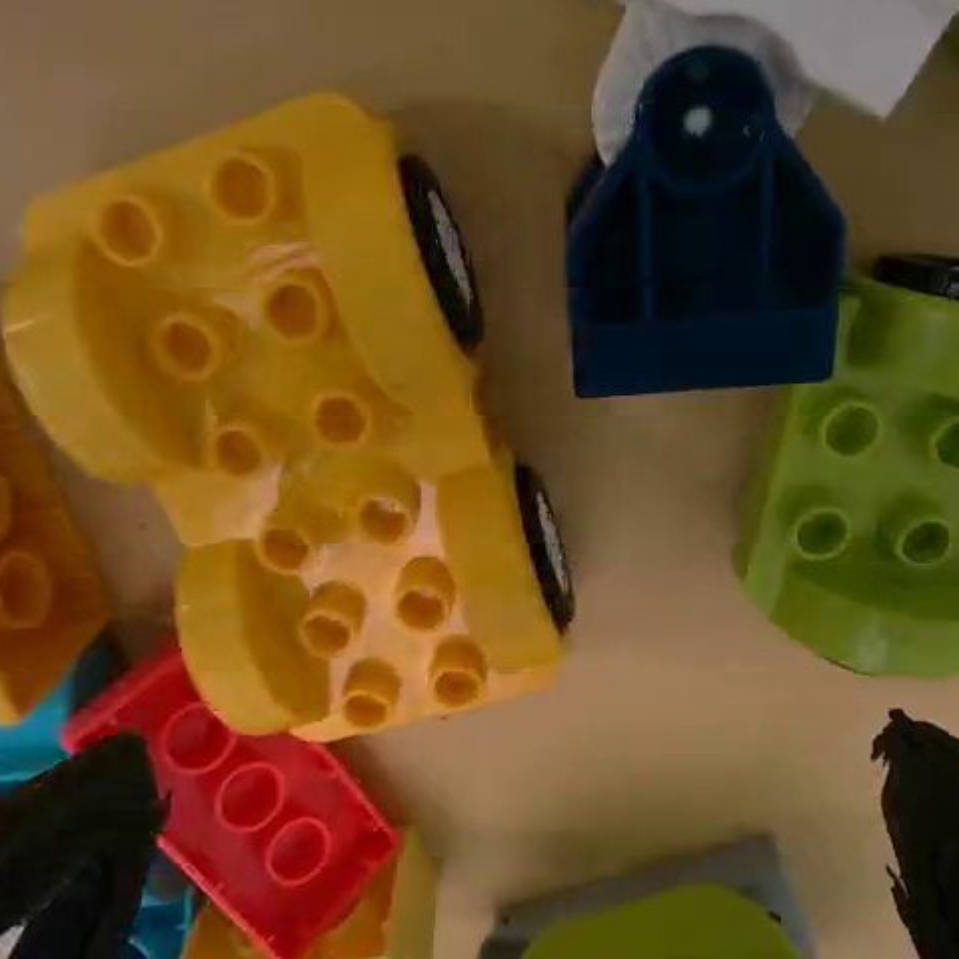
<question>Which way along the left-right axis of the frame is the red brick at pixel (272, 824) from the hand? Format: JSON</question>
<answer>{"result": "left"}</answer>
<question>On the screen, to get to the green car, which vertical direction does the red brick at pixel (272, 824) need to take? Format: JSON</question>
<answer>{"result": "up"}</answer>
<question>The yellow block at pixel (406, 910): move left or right to align with the gripper? Format: JSON</question>
<answer>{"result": "right"}</answer>
<question>Is the green car to the left or right of the gripper in the image? Format: JSON</question>
<answer>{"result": "right"}</answer>
<question>Would a 70 mm advance along the gripper axis leave the fingertips short of the level of the yellow block at pixel (406, 910)? Format: JSON</question>
<answer>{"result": false}</answer>
<question>Picture the gripper moving 50 mm forward the way it points: would its fingertips end up past the green car? Format: JSON</question>
<answer>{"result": true}</answer>
